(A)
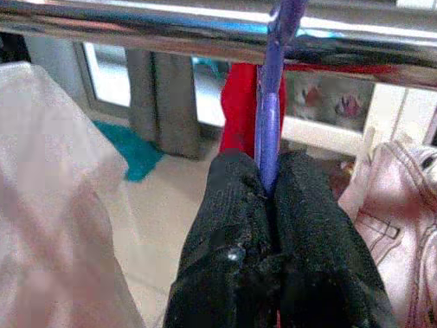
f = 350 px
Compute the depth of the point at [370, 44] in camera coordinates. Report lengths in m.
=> around 0.100 m
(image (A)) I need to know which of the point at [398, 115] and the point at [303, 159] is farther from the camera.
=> the point at [398, 115]
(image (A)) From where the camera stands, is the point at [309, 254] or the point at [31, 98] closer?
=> the point at [309, 254]
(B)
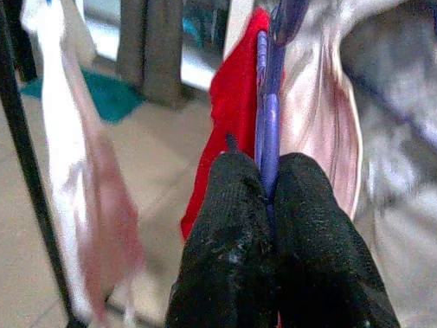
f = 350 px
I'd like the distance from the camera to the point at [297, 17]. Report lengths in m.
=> around 0.070 m
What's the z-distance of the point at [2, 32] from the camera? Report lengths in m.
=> around 0.439 m
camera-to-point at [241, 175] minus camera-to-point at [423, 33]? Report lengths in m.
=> around -0.152 m
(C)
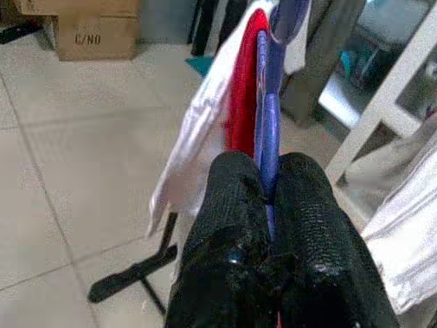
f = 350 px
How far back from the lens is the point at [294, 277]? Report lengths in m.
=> around 0.061 m
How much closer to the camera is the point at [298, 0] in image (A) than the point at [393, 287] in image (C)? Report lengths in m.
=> 0.288 m
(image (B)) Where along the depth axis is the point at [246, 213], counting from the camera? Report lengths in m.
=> around 0.067 m
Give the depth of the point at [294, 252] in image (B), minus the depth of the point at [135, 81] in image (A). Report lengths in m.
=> -1.166 m
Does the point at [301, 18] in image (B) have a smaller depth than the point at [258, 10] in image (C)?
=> yes
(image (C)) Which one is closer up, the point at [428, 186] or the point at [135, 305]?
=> the point at [428, 186]
